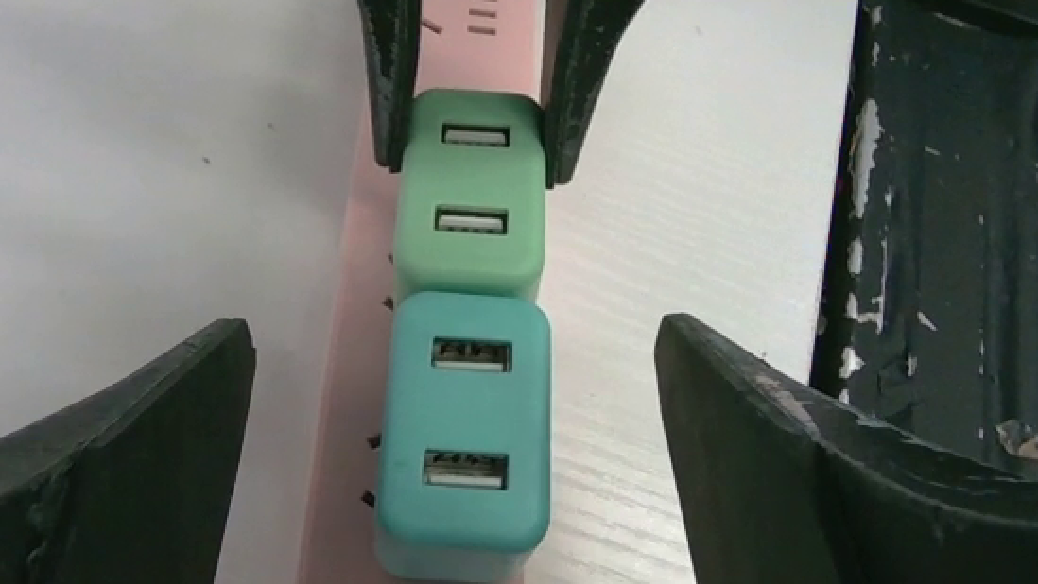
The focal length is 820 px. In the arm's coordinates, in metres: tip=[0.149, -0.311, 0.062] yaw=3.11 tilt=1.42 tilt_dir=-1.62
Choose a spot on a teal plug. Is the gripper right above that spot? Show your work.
Teal plug: at (462, 484)
Spot straight below the gripper: (456, 333)
Error right in the picture ~ -0.001 m
Error up in the picture ~ -0.031 m
Picture right, in the arm's axes = (cos(yaw), sin(yaw)) = (cos(3.11), sin(3.11)) = (-1.000, 0.032)
Picture up, in the arm's axes = (-sin(yaw), cos(yaw)) = (-0.032, -1.000)
Move = error right * picture right + error up * picture up = -0.001 * (-1.000, 0.032) + (-0.031) * (-0.032, -1.000) = (0.002, 0.031) m
Goal = tip + move = (0.149, -0.311) + (0.002, 0.031) = (0.151, -0.280) m
Length of the move = sqrt(0.002**2 + 0.031**2) = 0.031 m
Lined up (within 0.02 m)? 0.031 >= 0.02, so no
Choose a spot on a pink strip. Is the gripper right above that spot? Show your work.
Pink strip: at (479, 6)
Spot straight below the gripper: (456, 333)
Error right in the picture ~ 0.009 m
Error up in the picture ~ 0.107 m
Picture right, in the arm's axes = (cos(yaw), sin(yaw)) = (cos(3.11), sin(3.11)) = (-1.000, 0.032)
Picture up, in the arm's axes = (-sin(yaw), cos(yaw)) = (-0.032, -1.000)
Move = error right * picture right + error up * picture up = 0.009 * (-1.000, 0.032) + 0.107 * (-0.032, -1.000) = (-0.012, -0.107) m
Goal = tip + move = (0.149, -0.311) + (-0.012, -0.107) = (0.137, -0.418) m
Length of the move = sqrt((-0.012)**2 + (-0.107)**2) = 0.108 m
Lined up (within 0.02 m)? 0.108 >= 0.02, so no
